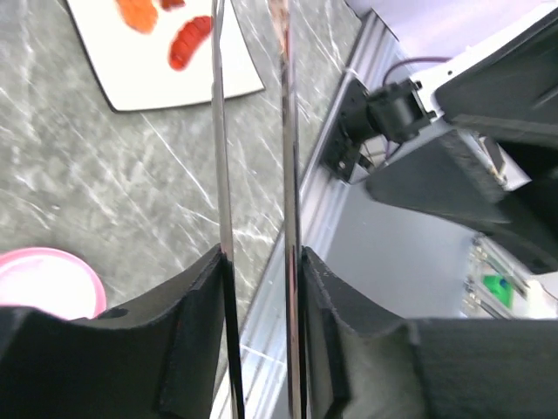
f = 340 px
To grasp the food @ (x=196, y=30), the jaws have to slide left.
The separation between the fingertips and the white plate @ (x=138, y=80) measures 33.7 cm.
Ignoring sideways offset, the food @ (x=196, y=30) is ahead of the fingertips along the approach axis by 36.7 cm.
